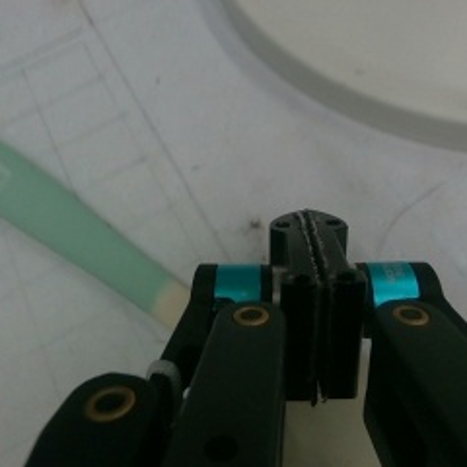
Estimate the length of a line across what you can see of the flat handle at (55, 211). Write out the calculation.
Real size ≈ 1.7 cm
Edges: (37, 238), (70, 191)
Size in the image = √((70 - 37)² + (238 - 191)²) = 57 px
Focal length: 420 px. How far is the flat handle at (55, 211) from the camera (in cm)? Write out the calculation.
Distance = focal length × real size / size in the image = 420 × 1.7 / 57 = 12.5 cm
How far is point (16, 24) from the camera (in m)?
0.161
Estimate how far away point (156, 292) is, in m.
0.114
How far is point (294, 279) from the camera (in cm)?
7.6
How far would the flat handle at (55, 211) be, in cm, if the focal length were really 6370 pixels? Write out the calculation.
Distance = focal length × real size / size in the image = 6370 × 1.7 / 57 = 190.0 cm
